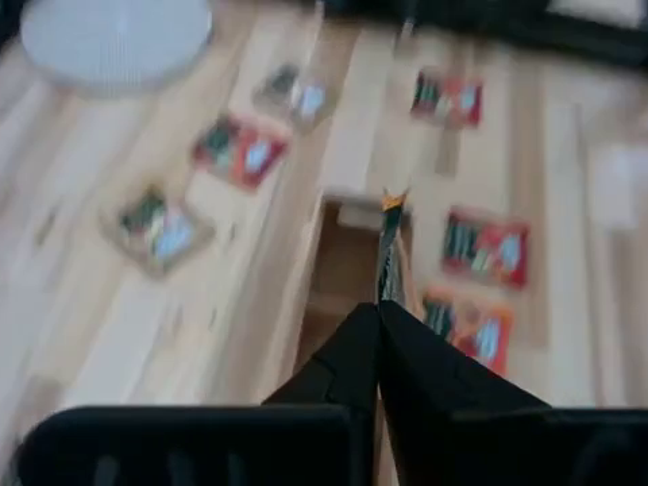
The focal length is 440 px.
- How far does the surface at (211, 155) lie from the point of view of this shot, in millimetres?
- Roughly 419 mm.
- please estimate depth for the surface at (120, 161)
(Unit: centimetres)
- Roughly 41.3 cm from the viewpoint.
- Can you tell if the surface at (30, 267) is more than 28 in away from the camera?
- No.
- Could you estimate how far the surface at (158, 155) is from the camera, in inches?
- It's roughly 16.5 in from the lens.
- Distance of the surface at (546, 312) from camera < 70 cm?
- Yes.
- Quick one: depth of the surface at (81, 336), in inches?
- The camera is 13.2 in from the surface at (81, 336).
